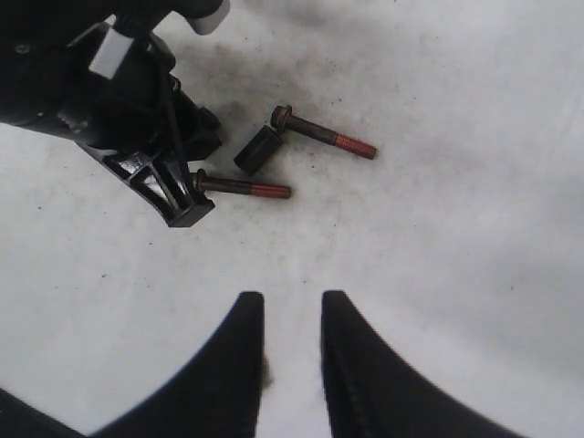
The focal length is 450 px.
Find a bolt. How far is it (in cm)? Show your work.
Pixel: (283, 119)
Opposite edges: (273, 114), (360, 156)
Size in the image = sqrt((360 - 273)^2 + (156 - 114)^2) = 97 px
Real size ≈ 6.5 cm
Depth = focal length * real size / size in the image = 450 * 6.5 / 97 = 30.2 cm
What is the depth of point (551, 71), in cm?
27.6
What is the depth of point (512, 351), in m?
0.281
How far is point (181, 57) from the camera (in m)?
0.332
